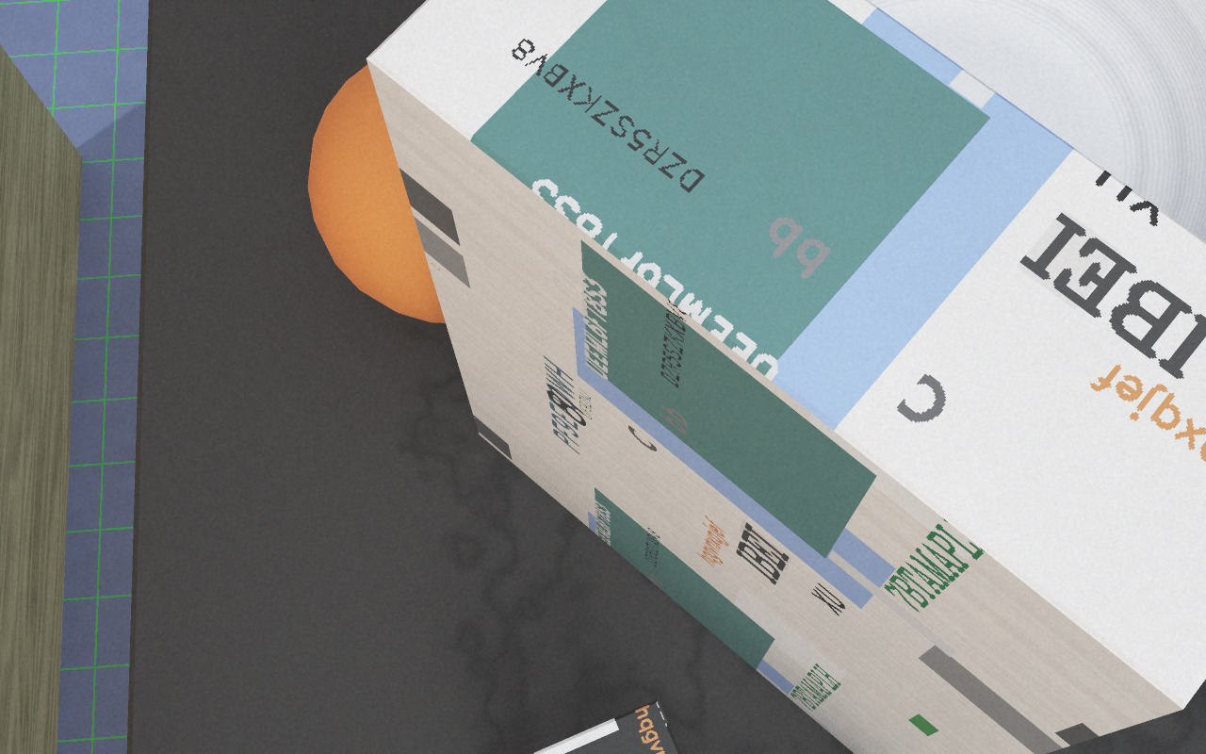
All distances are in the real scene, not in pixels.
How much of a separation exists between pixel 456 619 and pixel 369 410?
6.4 centimetres

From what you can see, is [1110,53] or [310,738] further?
[1110,53]

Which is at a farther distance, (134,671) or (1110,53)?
(1110,53)

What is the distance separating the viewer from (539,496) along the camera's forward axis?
1.386 feet

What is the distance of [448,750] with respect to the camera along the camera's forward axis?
1.315 feet

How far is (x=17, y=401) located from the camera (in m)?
1.241

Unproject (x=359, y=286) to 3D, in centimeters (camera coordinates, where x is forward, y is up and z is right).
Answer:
(40.6, 2.4, -6.4)

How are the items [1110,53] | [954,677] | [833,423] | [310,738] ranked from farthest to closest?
[1110,53] > [310,738] > [954,677] > [833,423]

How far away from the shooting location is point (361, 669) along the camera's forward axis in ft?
1.338

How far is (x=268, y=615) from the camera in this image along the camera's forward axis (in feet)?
1.353

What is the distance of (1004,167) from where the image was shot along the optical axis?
227 mm

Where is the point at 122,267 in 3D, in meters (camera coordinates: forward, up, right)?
(1.414, 0.101, -0.441)

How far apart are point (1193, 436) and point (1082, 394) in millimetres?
16

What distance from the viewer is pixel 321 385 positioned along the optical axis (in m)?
0.433

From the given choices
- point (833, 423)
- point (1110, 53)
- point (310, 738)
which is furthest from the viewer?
point (1110, 53)

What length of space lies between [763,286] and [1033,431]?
0.140 feet

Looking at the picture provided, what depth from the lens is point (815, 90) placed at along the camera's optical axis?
0.758 feet

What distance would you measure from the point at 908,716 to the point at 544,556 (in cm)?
12.7

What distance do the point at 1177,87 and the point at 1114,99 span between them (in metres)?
0.018

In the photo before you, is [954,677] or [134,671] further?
[134,671]

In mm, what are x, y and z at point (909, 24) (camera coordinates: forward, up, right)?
(464, 106, 92)

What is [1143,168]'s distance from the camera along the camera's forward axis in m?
0.445

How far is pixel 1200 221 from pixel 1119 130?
40 mm
